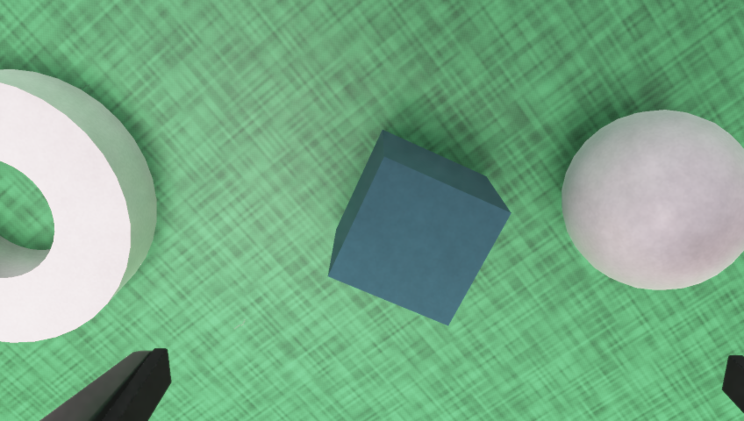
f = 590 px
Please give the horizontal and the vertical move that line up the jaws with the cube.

0.3 centimeters to the left and 1.2 centimeters up

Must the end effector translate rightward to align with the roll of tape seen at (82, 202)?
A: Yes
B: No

B

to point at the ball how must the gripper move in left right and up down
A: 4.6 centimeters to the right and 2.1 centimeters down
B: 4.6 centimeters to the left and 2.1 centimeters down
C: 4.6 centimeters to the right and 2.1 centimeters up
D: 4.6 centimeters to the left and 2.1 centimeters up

C

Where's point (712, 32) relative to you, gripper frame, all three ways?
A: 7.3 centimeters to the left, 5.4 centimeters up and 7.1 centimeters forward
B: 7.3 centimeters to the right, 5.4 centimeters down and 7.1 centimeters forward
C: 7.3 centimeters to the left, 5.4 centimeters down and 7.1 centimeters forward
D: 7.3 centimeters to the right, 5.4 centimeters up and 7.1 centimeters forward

D

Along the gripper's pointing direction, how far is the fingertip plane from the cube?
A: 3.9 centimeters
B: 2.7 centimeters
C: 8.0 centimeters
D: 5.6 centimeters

A

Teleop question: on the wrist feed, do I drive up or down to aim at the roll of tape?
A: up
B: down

A

